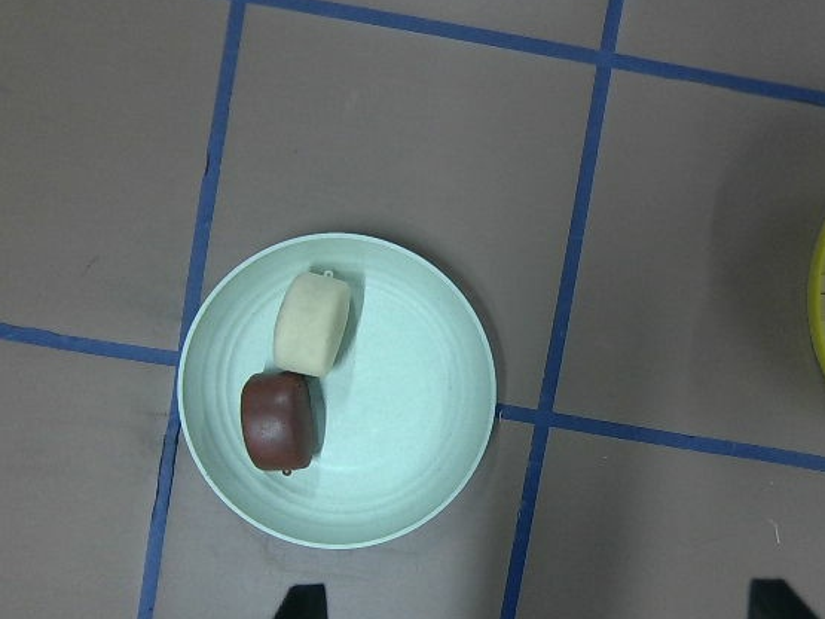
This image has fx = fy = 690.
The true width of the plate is 201 mm.
